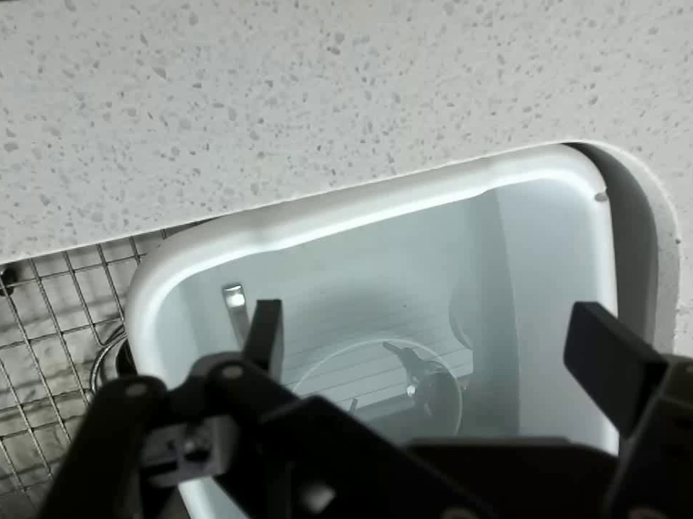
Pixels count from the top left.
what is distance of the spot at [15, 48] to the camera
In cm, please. 19.8 cm
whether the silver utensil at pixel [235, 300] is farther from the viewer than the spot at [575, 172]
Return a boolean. true
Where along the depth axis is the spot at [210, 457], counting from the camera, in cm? 11.4 cm
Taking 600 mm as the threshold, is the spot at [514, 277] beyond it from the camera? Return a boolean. false
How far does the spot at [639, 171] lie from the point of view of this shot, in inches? 12.3 in
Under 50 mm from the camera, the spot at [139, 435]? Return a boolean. false
